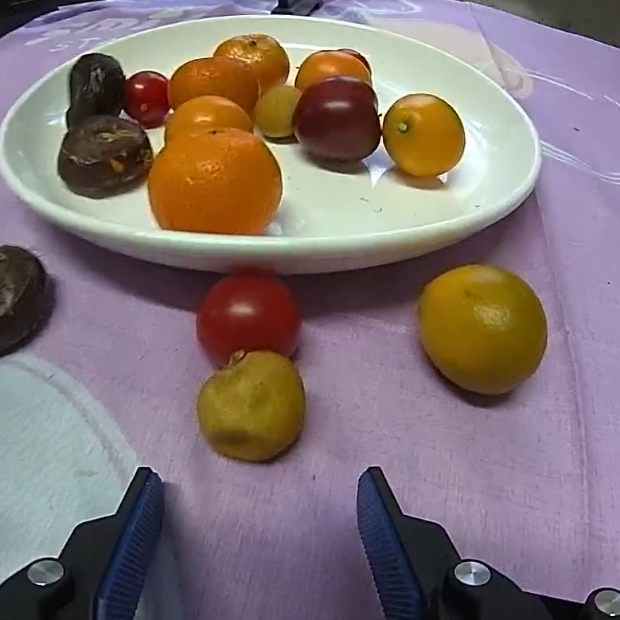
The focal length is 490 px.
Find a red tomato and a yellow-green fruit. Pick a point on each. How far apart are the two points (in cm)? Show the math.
Red tomato: pixel (247, 310), depth ≈ 13.4 cm
Yellow-green fruit: pixel (251, 403), depth ≈ 11.8 cm
Offset in the image plane ≈ 2.4 cm
Depth offset = 13.4 - 11.8 = 1.6 cm
Straight-line distance = √(offset in the image plane² + depth offset²) = √(2.4² + 1.6²) = 2.9 cm
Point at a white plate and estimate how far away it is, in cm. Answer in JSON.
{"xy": [362, 216], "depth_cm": 18.3}
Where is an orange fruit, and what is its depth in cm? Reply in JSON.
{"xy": [212, 181], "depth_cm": 14.4}
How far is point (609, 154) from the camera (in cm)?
22.4
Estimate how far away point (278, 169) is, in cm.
15.5
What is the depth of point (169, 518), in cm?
12.2
